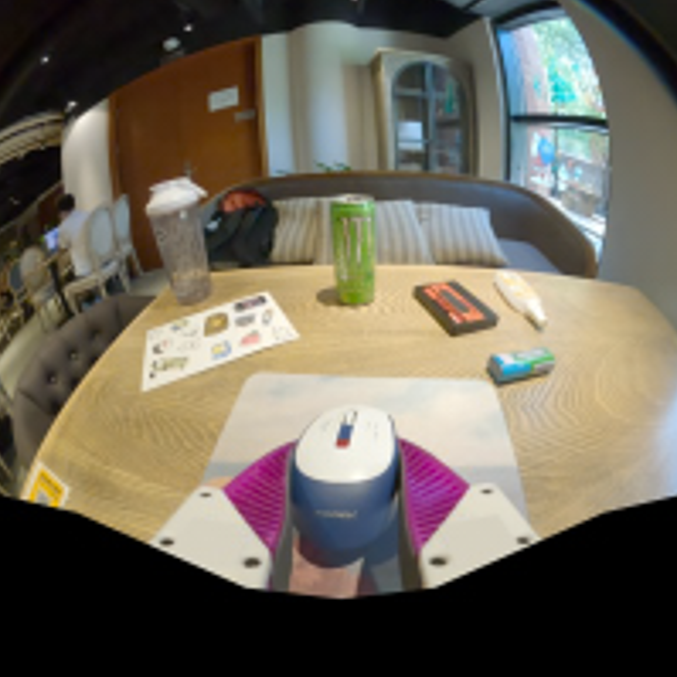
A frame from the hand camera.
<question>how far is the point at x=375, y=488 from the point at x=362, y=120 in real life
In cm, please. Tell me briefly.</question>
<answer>The distance from the point at x=362, y=120 to the point at x=375, y=488 is 293.2 cm.</answer>
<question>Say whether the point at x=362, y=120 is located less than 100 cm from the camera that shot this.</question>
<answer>No</answer>
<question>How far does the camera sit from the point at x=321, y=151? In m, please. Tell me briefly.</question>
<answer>The point at x=321, y=151 sits 2.338 m from the camera.</answer>
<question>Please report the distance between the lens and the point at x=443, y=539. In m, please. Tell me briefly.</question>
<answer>The point at x=443, y=539 sits 0.070 m from the camera.</answer>
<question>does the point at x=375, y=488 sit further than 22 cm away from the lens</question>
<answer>No</answer>
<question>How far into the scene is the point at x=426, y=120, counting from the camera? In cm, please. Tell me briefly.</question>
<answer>The point at x=426, y=120 has a depth from the camera of 190.2 cm.</answer>
